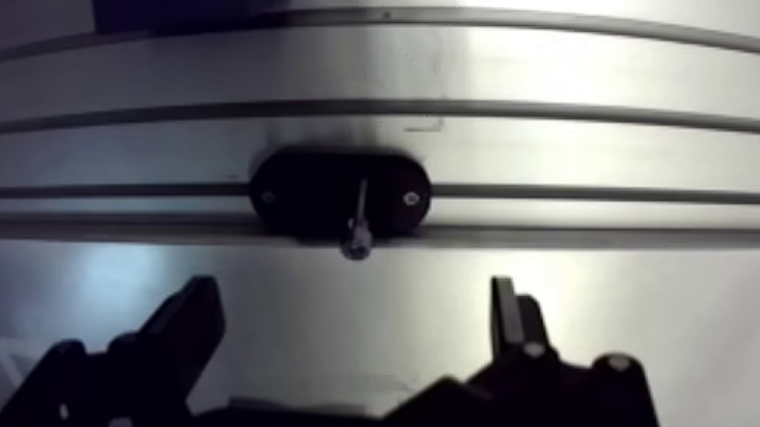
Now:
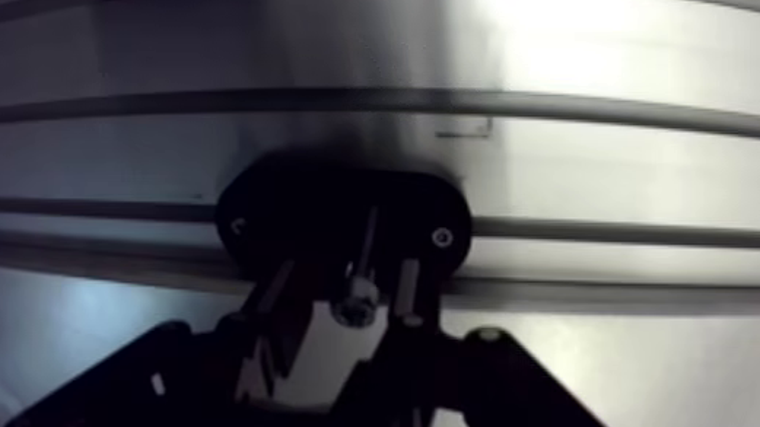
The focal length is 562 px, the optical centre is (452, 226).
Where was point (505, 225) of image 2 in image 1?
[453, 188]
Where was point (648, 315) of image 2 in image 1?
[559, 249]
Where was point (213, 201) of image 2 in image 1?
[247, 180]
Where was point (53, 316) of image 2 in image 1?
[106, 278]
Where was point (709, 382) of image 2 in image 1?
[612, 300]
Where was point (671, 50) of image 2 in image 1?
[567, 67]
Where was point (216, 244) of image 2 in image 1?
[250, 210]
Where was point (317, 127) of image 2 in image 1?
[322, 126]
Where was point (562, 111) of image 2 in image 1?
[491, 110]
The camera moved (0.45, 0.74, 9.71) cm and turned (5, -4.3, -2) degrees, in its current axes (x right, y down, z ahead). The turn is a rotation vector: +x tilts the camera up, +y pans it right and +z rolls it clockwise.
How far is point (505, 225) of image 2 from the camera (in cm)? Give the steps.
Match in image 1: (453, 188)
Lens distortion: small
With the camera's turn undone = (453, 188) rotated by (-5, 4.3, 2) degrees = (496, 238)
Shift in y = 238 - 225 = 13 px
Pixels from centre = 238 - 226 = 12 px
Depth = (focal length * move down - pixels from centre * move ahead) / shift = (562 * 0.74 - 12 * 9.71) / 13 = (415.88 - 116.52) / 13 = 299.36 / 13 = 23.0 cm
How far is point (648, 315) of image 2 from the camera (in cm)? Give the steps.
Match in image 1: (559, 249)
Lens distortion: too large to triangulate
Depth by eye ≈ 22.4 cm
